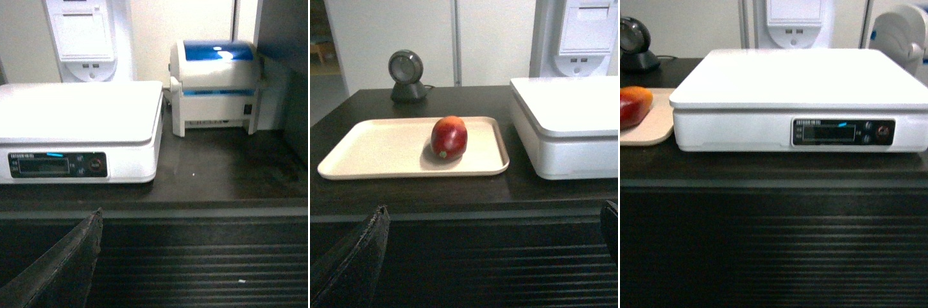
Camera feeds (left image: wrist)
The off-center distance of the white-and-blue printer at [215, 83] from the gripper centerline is 49 millimeters right.
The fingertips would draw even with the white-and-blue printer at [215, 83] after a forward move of 408 millimeters.
